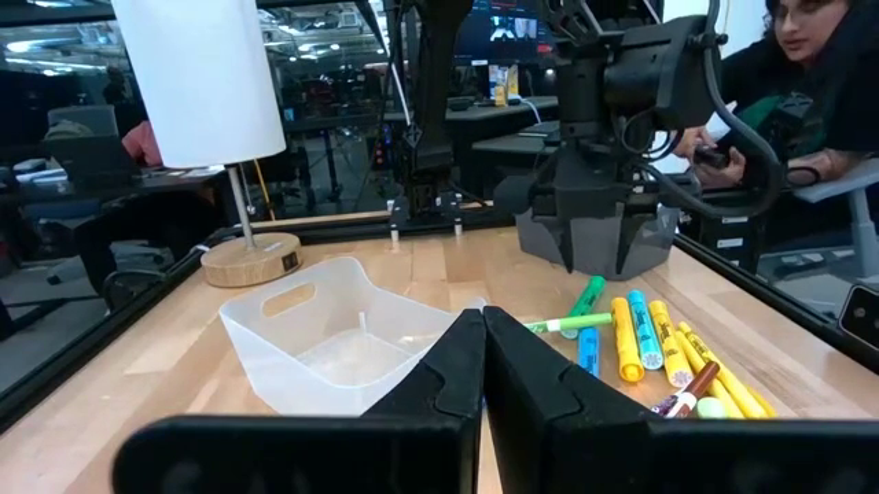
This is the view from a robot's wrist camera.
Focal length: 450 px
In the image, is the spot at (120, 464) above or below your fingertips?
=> Below
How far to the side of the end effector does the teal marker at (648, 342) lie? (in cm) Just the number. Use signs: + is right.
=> +17.0
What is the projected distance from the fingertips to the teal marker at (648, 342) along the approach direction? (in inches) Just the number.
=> 9.6
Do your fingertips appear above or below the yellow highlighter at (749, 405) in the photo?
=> Above
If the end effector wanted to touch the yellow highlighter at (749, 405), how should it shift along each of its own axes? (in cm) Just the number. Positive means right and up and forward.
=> +21.0, -15.7, +16.4
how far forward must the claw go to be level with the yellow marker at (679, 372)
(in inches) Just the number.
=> 8.2
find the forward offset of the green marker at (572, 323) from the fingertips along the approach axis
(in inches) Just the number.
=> 10.8
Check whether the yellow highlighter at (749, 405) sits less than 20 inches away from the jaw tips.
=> Yes
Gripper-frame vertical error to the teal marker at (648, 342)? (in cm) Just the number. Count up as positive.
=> -15.3
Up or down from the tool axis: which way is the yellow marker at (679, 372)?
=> down
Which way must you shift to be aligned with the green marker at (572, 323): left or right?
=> right
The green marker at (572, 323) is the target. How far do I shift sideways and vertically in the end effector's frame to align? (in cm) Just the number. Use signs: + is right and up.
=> +11.0, -15.0
